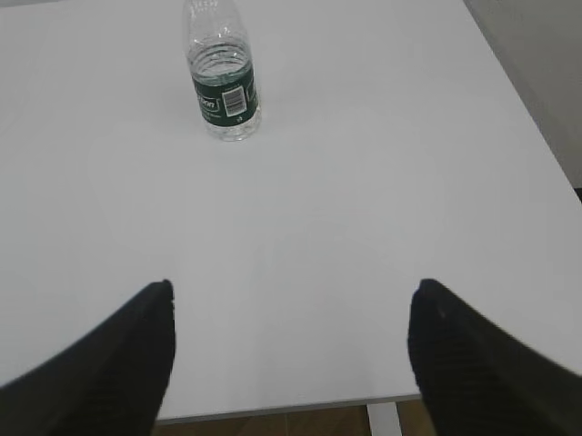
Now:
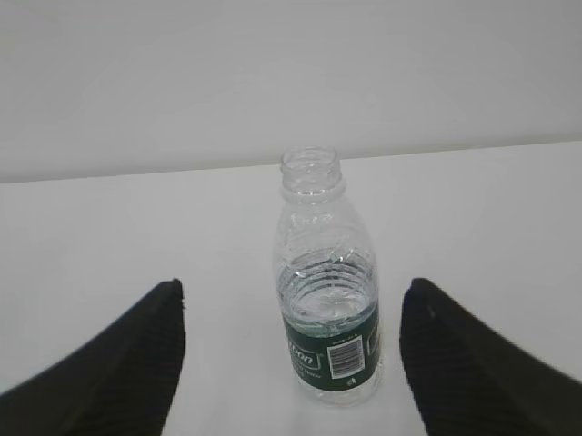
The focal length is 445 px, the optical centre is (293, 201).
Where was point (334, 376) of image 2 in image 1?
[228, 115]
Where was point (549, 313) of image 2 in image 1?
[362, 80]
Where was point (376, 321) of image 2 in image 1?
[251, 78]
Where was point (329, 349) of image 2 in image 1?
[223, 94]
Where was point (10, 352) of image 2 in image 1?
out of view
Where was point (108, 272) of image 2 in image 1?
[44, 76]
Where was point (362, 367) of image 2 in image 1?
[245, 109]
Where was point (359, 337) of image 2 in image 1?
[241, 86]
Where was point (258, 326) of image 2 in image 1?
[175, 103]
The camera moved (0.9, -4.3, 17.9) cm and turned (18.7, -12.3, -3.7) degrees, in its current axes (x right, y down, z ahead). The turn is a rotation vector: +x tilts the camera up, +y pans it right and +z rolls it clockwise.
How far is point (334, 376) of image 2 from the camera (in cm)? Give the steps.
Match in image 1: (228, 115)
Lens distortion: small
Without the rotation = (228, 115) rotated by (-18.7, 12.3, 3.7) degrees = (326, 261)
Disparity in y = 261 − 376 = -115 px
Pixels from centre = 261 − 201 = 60 px
Depth = (focal length × move down − pixels from centre × move ahead) ÷ disparity = (445 × (-4.3) − 60 × 17.9) ÷ (-115) = (-1913.5 − 1074) ÷ (-115) = -2987.5 ÷ (-115) = 26.0 cm
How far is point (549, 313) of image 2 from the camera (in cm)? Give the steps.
Match in image 1: (362, 80)
Lens distortion: small
Without the rotation = (362, 80) rotated by (-18.7, 12.3, 3.7) degrees = (465, 234)
Disparity in x = 465 − 549 = -84 px
Pixels from centre = 465 − 293 = 172 px
Depth = (focal length × move right − pixels from centre × move ahead) ÷ disparity = (445 × 0.9 − 172 × 17.9) ÷ (-84) = (400.5 − 3078.8) ÷ (-84) = -2678.3 ÷ (-84) = 31.9 cm
